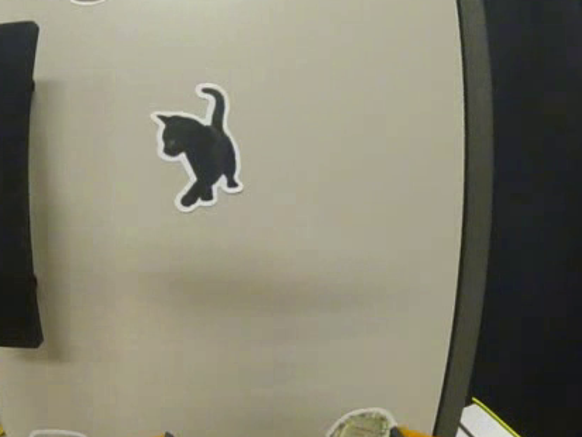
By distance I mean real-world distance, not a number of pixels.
distance from the spot at pixel (138, 334) to the spot at pixel (436, 66) is roughly 203 millimeters
In this image, the depth of the spot at pixel (278, 410) is roughly 207 millimeters.
From the lens, the spot at pixel (407, 258) is about 211 millimeters away.
Measured from the camera, the spot at pixel (138, 334) is 188 millimeters away.
Going straight from the spot at pixel (278, 410) to the spot at pixel (407, 258) covers 109 millimeters.
The distance from the camera to the spot at pixel (250, 165) comes out to 189 millimeters.
The depth at the spot at pixel (436, 66) is 202 millimeters.
The distance between the lens and the spot at pixel (152, 226) is 184 millimeters.
